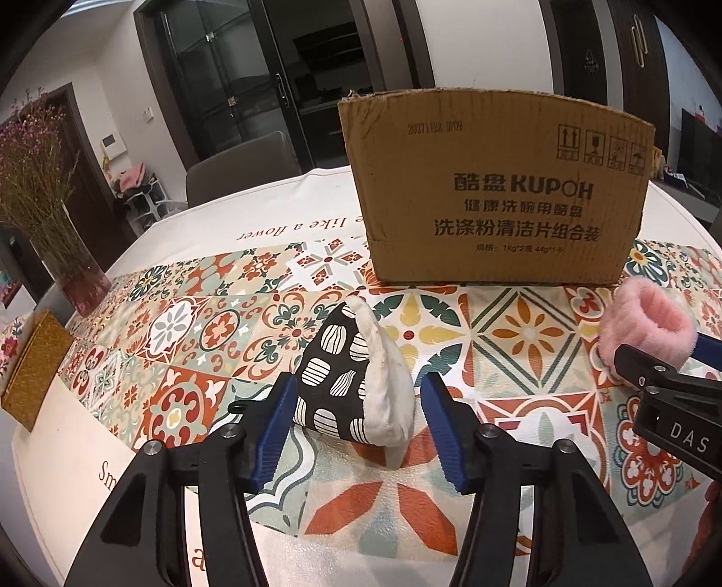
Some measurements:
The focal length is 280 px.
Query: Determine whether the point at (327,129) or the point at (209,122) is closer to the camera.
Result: the point at (209,122)
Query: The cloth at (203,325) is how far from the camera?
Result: around 0.261 m
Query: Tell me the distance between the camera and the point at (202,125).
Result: around 1.282 m
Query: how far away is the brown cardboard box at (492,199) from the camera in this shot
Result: around 0.156 m
